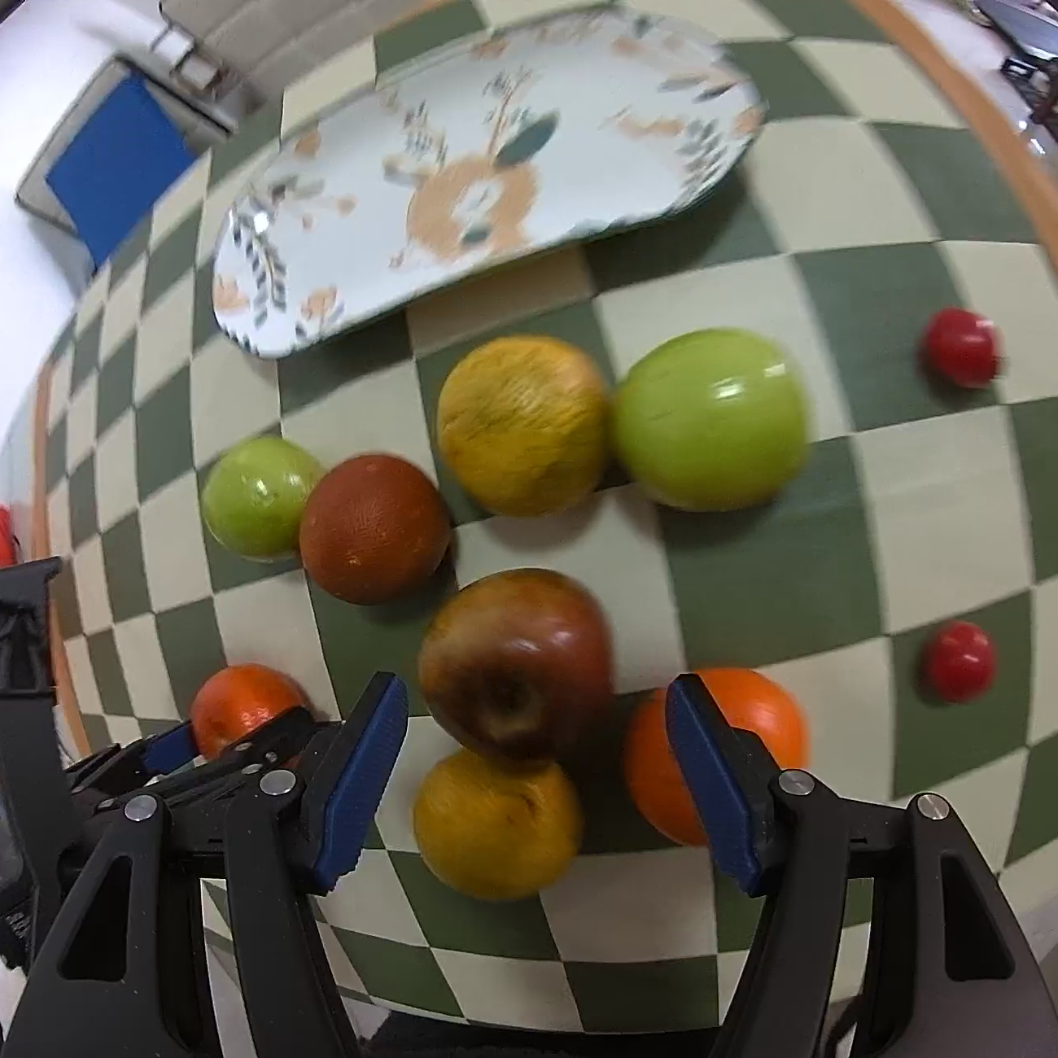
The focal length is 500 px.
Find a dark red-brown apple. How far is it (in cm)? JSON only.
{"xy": [513, 660], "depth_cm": 13.5}
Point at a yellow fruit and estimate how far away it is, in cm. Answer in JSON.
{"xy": [522, 424], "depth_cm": 13.1}
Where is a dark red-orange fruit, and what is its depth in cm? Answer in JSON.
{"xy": [374, 530], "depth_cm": 15.3}
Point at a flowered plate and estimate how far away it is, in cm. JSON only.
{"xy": [489, 179], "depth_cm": 17.5}
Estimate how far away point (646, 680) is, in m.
0.18
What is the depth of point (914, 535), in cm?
14.6
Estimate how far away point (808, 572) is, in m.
0.16
